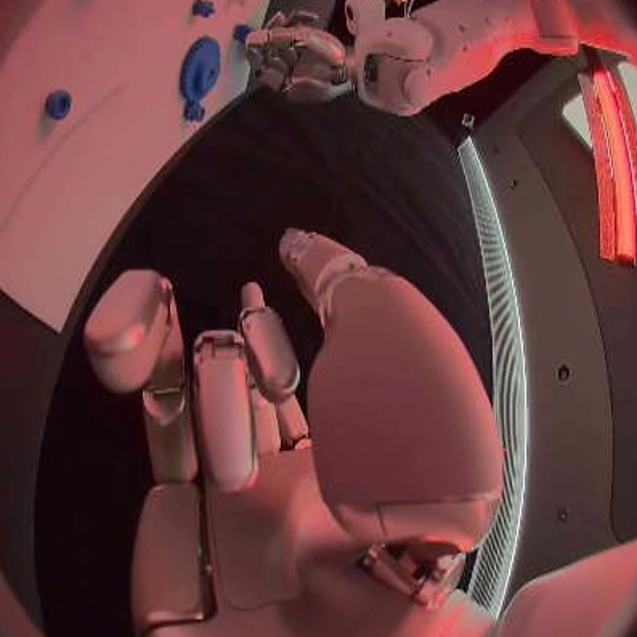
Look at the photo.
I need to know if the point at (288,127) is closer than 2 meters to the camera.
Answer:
yes
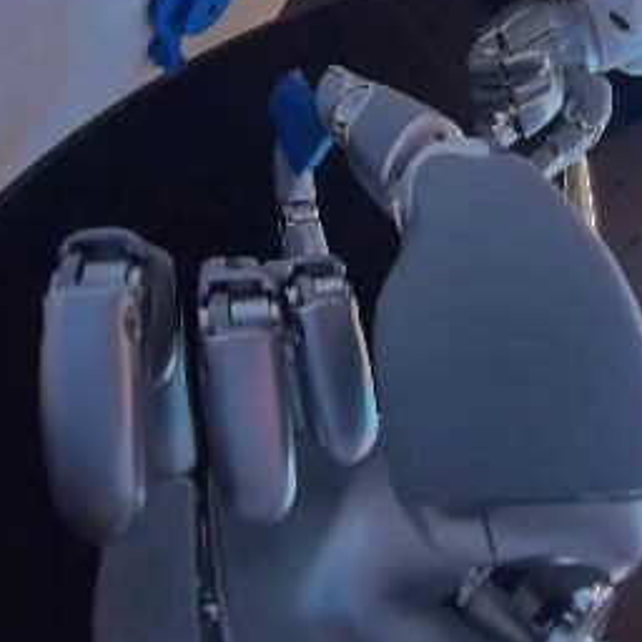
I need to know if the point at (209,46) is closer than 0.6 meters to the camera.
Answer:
yes
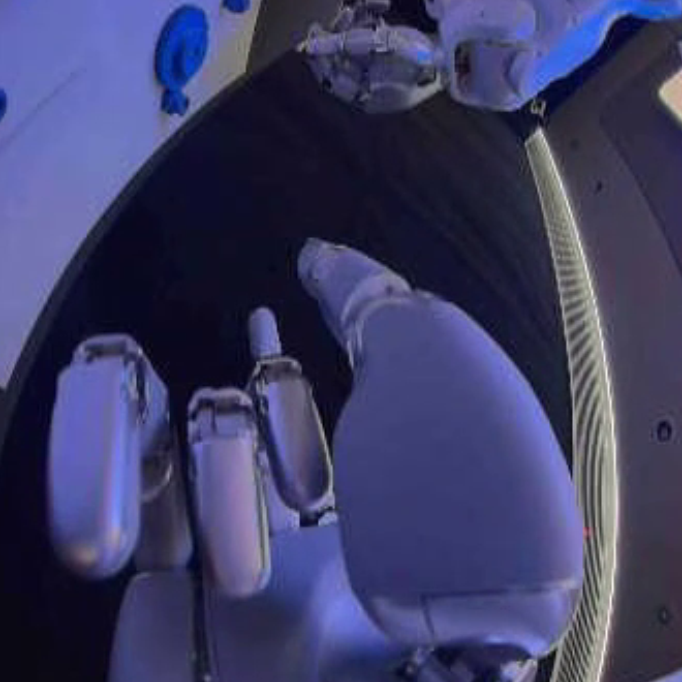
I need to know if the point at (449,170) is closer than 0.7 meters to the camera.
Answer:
no
